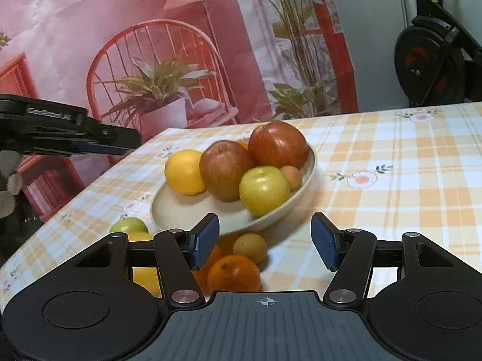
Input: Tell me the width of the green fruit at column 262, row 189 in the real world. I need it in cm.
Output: About 4.4cm.
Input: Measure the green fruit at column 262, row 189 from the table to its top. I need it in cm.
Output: About 4.6cm.
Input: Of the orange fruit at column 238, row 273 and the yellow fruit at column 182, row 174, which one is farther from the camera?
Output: The yellow fruit.
